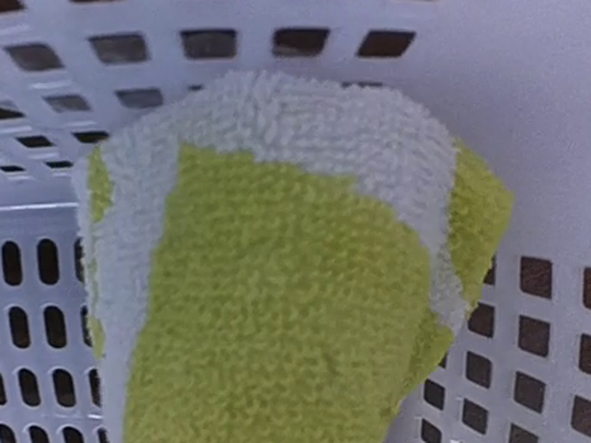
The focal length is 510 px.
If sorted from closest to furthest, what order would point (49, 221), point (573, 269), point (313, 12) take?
point (313, 12) < point (573, 269) < point (49, 221)

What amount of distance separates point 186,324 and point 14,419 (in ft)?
0.29

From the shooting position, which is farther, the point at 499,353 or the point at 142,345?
the point at 499,353

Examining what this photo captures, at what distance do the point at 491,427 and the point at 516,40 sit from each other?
2.91 inches

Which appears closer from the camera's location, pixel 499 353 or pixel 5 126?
pixel 5 126

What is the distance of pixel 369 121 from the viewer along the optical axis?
0.07 m

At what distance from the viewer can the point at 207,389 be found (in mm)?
59

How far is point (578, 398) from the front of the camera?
0.242ft

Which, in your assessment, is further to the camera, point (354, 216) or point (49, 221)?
point (49, 221)

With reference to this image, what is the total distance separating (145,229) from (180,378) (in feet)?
0.07

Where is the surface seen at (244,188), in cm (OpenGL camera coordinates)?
(-0.6, 0.4, -6.2)

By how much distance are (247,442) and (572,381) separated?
55 millimetres

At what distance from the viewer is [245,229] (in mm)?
62

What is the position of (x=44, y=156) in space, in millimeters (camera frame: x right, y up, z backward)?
(-47, 12, -87)

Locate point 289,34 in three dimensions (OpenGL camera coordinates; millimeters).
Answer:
(0, 21, -55)

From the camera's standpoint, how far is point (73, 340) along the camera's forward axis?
115 mm

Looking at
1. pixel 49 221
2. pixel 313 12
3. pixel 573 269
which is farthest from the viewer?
pixel 49 221

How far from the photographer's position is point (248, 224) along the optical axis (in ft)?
0.20

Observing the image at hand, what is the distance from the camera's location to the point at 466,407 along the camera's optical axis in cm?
10.0

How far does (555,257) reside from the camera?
77 millimetres

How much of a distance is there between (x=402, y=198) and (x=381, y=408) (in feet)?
0.09

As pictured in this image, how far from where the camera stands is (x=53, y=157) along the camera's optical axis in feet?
0.29
